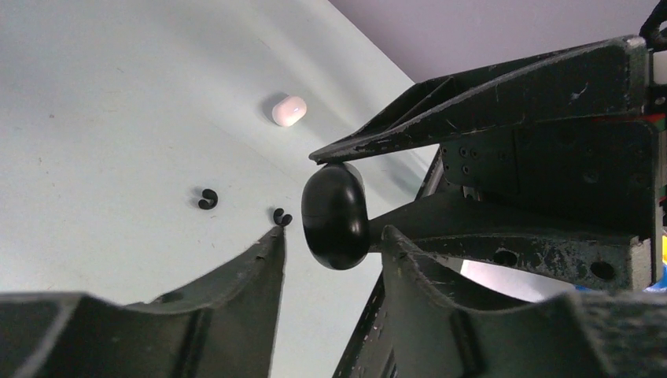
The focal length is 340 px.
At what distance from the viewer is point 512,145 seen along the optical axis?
5.95 inches

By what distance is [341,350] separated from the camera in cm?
44.4

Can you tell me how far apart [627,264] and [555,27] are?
689 millimetres

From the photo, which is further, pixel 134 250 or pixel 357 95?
pixel 357 95

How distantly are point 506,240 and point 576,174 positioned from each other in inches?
1.44

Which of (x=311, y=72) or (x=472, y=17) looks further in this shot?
(x=472, y=17)

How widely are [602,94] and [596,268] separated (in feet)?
0.203

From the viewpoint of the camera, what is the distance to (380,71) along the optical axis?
735 mm

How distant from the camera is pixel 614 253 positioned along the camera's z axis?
116 millimetres

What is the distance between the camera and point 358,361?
44.6cm

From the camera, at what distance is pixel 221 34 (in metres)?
0.559

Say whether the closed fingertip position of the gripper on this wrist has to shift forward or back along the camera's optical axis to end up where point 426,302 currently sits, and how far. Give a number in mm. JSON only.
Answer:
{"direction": "back", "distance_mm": 76}

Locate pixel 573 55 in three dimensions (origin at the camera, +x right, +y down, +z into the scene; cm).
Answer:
(7.5, -4.2, 10.6)

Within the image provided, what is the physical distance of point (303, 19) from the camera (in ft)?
2.226

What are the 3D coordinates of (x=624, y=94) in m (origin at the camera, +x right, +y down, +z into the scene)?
(0.087, -0.029, 0.100)

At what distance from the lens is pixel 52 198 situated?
0.355m

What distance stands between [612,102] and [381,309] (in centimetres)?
44.3

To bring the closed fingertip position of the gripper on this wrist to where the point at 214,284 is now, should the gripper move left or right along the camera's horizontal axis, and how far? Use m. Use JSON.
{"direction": "left", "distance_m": 0.029}

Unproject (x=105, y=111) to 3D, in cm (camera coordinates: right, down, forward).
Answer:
(-28.7, -9.7, 41.8)

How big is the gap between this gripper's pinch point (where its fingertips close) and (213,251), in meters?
0.309

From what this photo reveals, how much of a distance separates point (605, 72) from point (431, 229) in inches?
3.36

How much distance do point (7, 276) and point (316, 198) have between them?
0.367m

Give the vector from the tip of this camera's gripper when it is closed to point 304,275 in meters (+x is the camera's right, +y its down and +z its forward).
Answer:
(-0.042, 0.098, 0.312)

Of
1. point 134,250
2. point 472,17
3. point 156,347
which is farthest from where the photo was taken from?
point 472,17

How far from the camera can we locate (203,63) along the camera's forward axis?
1.697ft

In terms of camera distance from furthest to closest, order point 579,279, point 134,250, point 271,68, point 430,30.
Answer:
1. point 430,30
2. point 271,68
3. point 134,250
4. point 579,279

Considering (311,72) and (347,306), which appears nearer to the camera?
(347,306)
